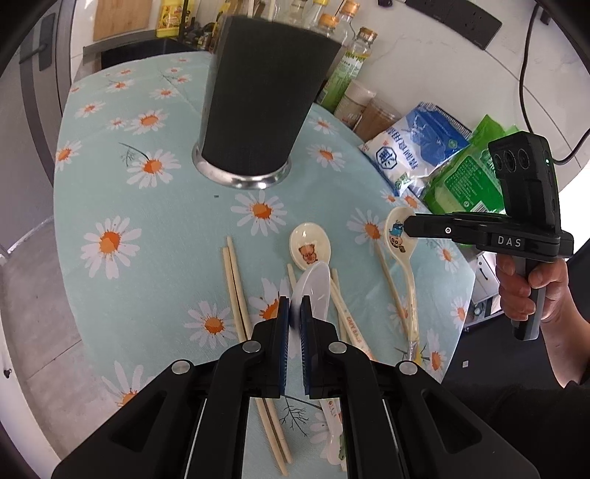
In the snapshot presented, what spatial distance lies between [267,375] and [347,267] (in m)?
0.166

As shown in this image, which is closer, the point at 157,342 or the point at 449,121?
the point at 157,342

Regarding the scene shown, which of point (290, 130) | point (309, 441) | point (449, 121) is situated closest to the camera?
point (309, 441)

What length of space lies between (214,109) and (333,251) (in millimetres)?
177

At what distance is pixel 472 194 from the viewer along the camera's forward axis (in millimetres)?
289

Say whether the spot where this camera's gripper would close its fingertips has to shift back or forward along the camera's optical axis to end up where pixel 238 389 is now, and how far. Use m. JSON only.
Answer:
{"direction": "back", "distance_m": 0.073}

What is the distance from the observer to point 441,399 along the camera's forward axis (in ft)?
0.157

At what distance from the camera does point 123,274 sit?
0.141 metres

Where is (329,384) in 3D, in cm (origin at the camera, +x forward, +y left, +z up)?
(6.7, -1.1, -4.7)

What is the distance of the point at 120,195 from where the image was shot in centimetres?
17.0

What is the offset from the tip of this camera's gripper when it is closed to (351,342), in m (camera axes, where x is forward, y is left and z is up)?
(0.044, -0.047, -0.045)

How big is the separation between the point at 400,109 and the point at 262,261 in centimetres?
39.4

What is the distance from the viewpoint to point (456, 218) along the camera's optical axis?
157 mm

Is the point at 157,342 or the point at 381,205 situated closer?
the point at 157,342

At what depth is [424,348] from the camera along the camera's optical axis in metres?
0.204

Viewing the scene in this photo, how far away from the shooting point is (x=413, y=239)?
0.616 feet

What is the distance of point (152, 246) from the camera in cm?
16.3

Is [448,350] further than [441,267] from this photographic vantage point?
No

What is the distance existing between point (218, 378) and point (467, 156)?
418mm

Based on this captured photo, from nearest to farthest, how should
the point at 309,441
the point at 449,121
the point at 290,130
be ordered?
the point at 309,441
the point at 290,130
the point at 449,121

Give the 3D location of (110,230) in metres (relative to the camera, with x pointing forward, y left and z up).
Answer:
(0.152, 0.165, 0.015)

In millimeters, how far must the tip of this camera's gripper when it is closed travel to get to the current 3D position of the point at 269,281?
60

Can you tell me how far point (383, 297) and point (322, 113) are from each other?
36.1 centimetres

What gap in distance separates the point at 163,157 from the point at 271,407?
26.4cm

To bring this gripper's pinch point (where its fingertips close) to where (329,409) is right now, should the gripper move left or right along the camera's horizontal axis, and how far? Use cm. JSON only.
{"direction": "right", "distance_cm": 2.6}

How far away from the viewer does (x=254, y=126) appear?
17.4 cm

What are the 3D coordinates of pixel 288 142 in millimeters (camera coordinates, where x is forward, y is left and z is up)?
(214, 8, 105)
